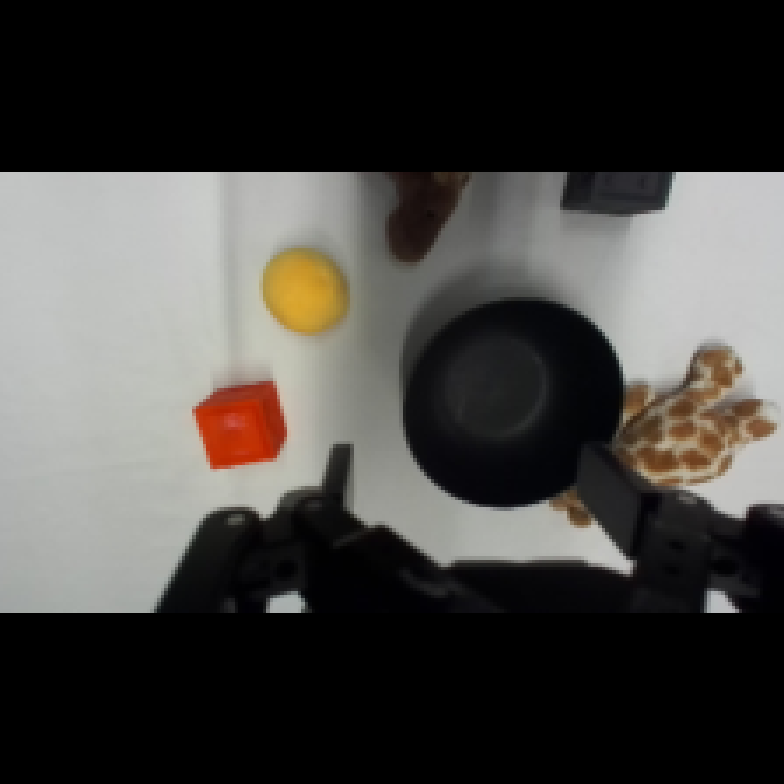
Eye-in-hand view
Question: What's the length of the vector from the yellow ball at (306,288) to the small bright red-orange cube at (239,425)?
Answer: 12.4 cm.

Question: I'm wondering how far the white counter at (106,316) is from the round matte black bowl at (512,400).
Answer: 36.7 cm.

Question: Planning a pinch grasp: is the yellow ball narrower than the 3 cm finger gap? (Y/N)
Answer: N.

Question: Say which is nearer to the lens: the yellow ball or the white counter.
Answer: The yellow ball.

